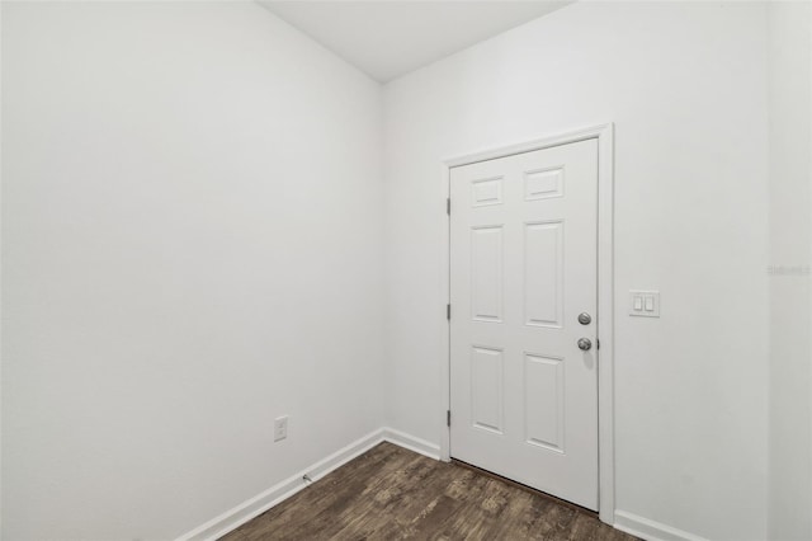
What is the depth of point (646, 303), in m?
1.69
